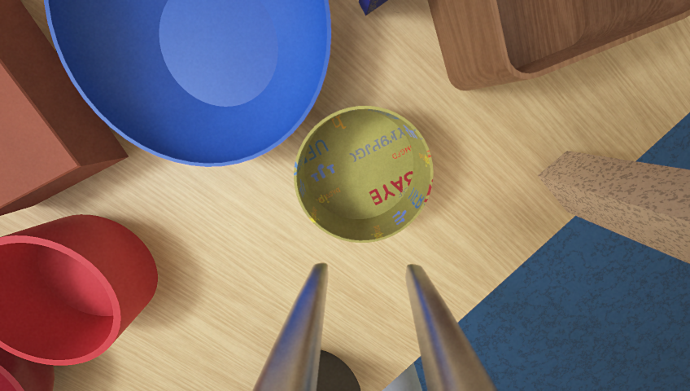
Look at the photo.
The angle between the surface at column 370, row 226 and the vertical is 1 degree.
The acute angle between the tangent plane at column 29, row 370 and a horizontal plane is 78 degrees.
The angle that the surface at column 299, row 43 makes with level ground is 38 degrees.
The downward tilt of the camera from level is 74 degrees.
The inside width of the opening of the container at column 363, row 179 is 7cm.
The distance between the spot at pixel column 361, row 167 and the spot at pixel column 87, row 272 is 21cm.
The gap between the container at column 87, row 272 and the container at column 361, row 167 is 12cm.
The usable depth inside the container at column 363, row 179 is 3cm.
